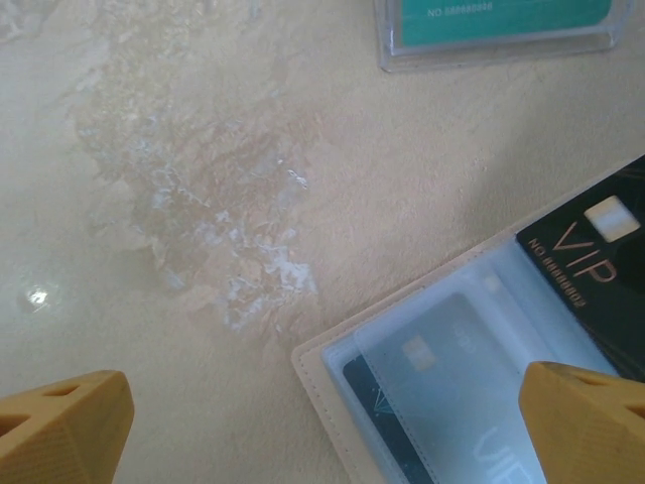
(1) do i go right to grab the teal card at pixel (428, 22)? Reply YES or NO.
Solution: YES.
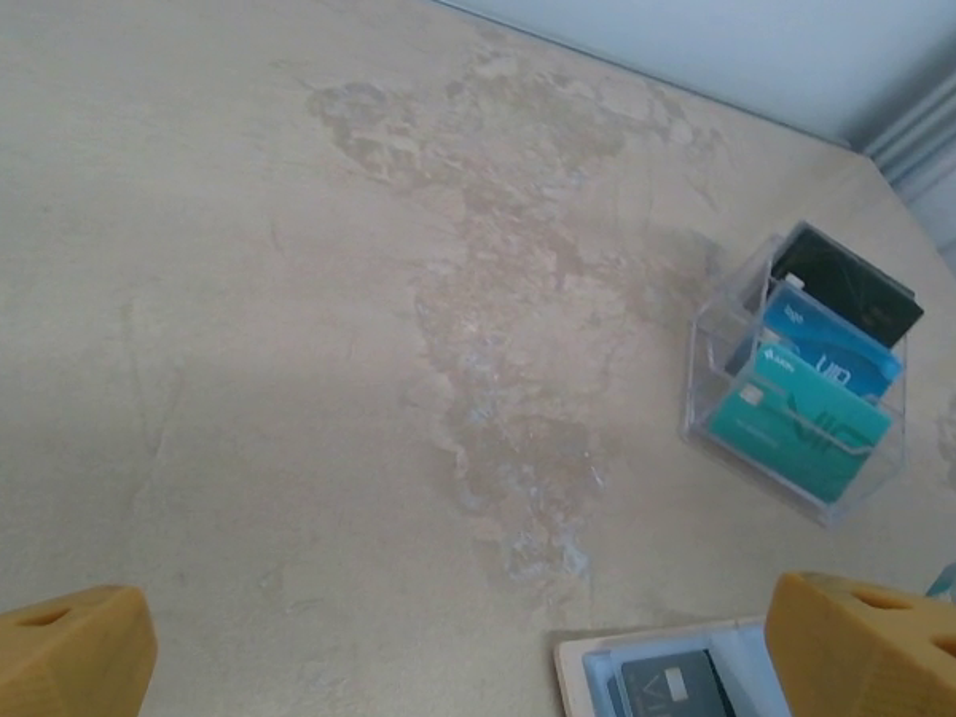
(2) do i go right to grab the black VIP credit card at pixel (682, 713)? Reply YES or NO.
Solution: YES.
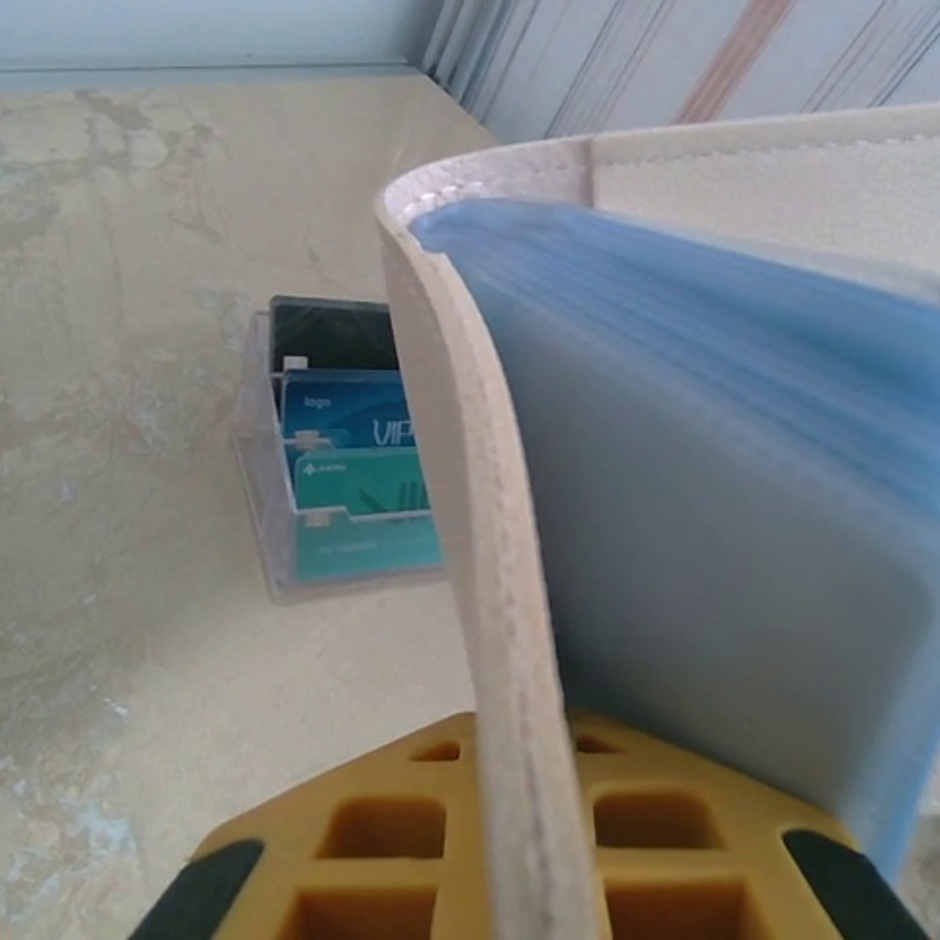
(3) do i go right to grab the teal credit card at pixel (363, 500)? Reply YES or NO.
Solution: NO.
